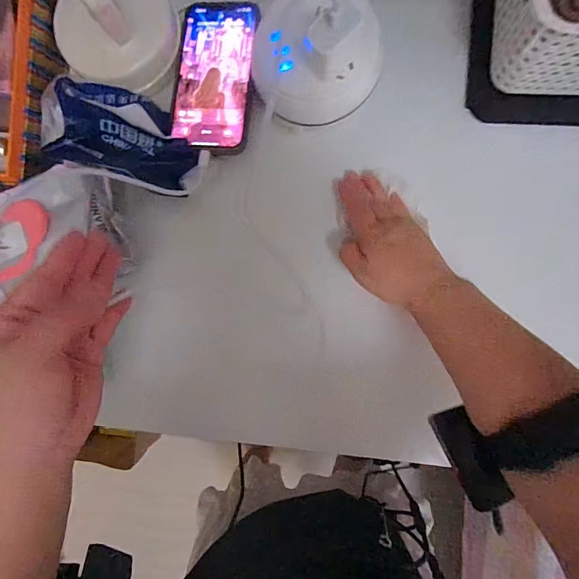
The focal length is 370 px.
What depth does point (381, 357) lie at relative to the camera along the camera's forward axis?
0.382 meters

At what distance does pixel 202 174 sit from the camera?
0.371 meters

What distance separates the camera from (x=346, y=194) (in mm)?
372

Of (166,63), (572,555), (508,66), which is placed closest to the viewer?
(572,555)

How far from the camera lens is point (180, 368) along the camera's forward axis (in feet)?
1.222

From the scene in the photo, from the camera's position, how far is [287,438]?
0.382 metres

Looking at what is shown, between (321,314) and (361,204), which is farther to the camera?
(321,314)

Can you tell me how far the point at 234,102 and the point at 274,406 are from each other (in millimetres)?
314

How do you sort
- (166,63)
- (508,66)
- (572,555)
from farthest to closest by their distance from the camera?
1. (166,63)
2. (508,66)
3. (572,555)

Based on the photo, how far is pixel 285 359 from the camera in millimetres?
398

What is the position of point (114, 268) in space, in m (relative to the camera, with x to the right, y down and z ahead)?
(-0.121, -0.014, 0.247)

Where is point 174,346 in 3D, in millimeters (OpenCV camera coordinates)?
(-121, 60, 376)

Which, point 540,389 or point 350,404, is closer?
point 540,389

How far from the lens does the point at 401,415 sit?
1.200 ft

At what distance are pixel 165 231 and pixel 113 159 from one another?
87mm

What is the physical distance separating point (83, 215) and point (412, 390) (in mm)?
349

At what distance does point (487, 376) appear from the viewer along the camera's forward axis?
244 millimetres

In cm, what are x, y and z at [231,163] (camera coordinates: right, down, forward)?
(-6.1, -12.7, 37.9)

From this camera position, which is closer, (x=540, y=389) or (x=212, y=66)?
(x=540, y=389)

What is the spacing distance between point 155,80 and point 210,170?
0.116 m

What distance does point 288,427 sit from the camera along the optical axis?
15.15 inches

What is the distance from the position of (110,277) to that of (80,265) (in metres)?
0.025

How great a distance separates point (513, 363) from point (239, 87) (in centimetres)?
34.3
